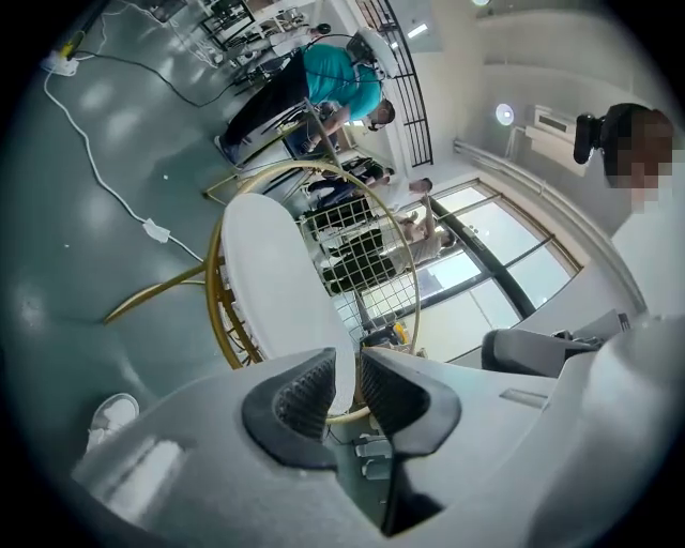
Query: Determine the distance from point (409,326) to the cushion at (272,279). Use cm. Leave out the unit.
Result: 254
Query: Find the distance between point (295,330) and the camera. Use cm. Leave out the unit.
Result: 22
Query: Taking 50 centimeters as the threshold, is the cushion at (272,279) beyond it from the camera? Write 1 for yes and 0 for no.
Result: 0
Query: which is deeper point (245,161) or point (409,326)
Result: point (409,326)
